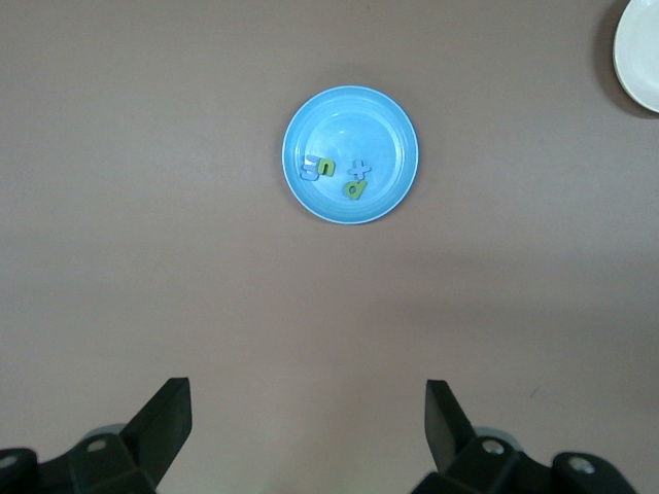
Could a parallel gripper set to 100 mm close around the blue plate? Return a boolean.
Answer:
false
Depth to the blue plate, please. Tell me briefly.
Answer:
It's 598 mm away.
